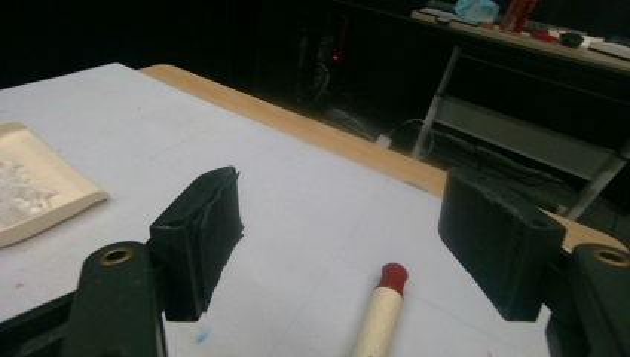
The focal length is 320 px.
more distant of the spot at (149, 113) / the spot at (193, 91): the spot at (193, 91)
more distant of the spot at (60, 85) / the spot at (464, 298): the spot at (60, 85)
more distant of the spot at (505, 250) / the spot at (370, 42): the spot at (370, 42)
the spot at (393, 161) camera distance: 465 millimeters
